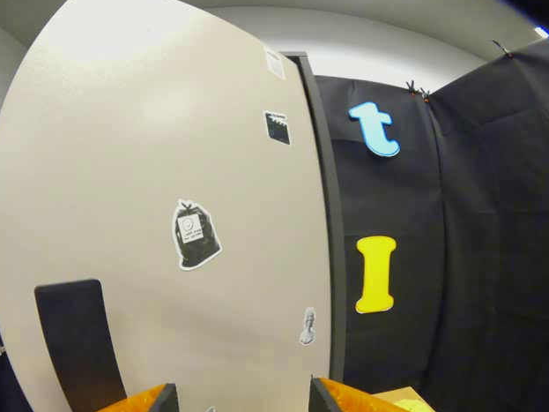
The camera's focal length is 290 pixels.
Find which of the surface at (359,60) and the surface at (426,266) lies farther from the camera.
It's the surface at (359,60).
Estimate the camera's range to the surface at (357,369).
I'd say 81 cm.
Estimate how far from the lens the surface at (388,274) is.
I'd say 87 cm.
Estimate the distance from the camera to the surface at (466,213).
Close to 82 cm.
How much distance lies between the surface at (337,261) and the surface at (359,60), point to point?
115 cm
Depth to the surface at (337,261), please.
Roughly 34 cm.
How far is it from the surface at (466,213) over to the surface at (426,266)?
It comes to 26 cm.
